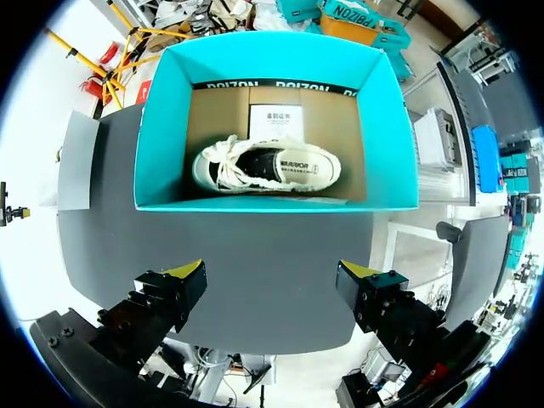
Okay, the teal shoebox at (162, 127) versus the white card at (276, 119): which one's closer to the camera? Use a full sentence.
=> Comparing the teal shoebox at (162, 127) with the white card at (276, 119), the nearer to the camera is the teal shoebox.
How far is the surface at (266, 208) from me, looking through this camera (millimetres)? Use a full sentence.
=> Along the camera's viewing axis, the surface at (266, 208) is 196 mm out.
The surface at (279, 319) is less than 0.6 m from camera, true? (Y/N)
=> Y
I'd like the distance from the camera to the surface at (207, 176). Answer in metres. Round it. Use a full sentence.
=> From the lens, the surface at (207, 176) is about 0.29 m away.
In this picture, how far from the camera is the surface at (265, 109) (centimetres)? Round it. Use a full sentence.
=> The surface at (265, 109) appears at a camera distance of 34 cm.
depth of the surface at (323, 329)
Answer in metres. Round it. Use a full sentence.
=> The surface at (323, 329) appears at a camera distance of 0.36 m.
